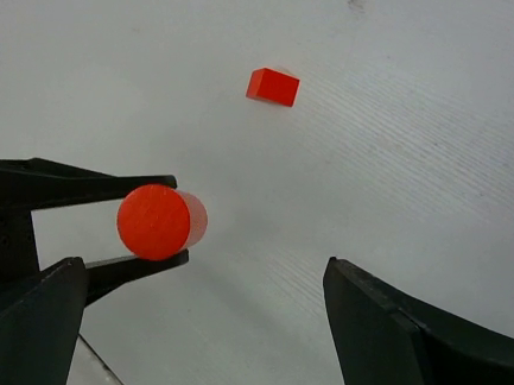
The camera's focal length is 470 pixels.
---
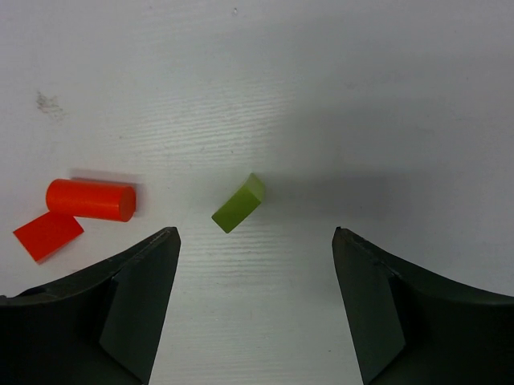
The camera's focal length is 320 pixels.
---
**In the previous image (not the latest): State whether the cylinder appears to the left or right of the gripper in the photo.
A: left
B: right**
A

